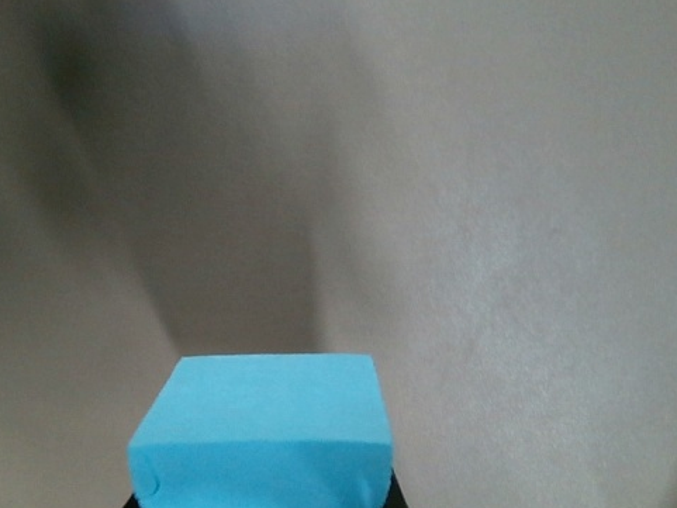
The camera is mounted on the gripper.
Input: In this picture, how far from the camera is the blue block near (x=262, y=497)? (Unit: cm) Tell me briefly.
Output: Estimated at 11.7cm.
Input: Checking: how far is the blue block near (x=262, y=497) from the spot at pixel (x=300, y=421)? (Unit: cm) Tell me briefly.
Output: About 1.9cm, straight-line.
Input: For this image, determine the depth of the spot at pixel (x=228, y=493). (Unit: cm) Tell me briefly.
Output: 11.7cm.
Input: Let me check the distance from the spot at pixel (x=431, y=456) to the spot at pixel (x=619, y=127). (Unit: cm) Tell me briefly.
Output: ~16.1cm
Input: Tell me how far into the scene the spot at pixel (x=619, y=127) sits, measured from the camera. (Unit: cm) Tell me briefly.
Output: Looks like 22.3cm.
